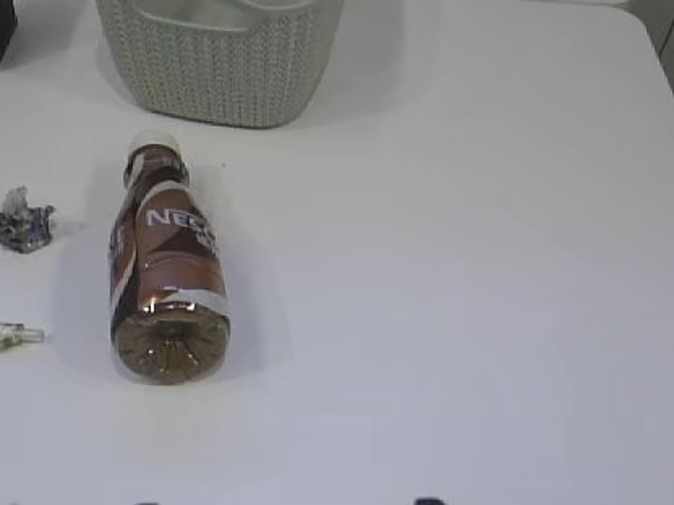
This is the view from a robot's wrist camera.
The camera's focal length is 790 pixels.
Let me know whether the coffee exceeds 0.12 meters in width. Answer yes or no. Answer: No.
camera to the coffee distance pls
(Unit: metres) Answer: 0.378 meters.
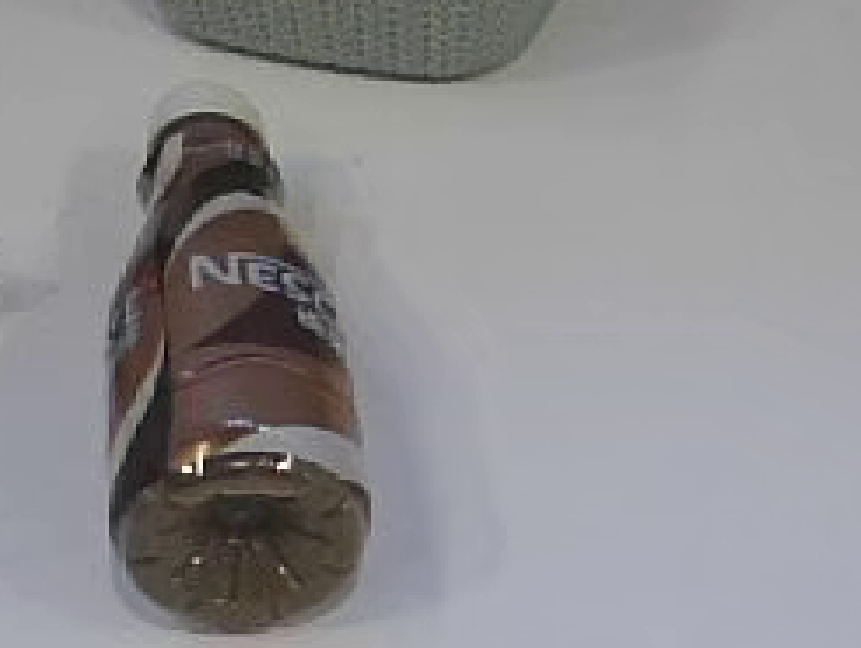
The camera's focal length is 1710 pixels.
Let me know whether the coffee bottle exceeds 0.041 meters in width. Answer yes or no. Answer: Yes.
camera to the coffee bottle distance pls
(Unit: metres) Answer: 0.377 meters.
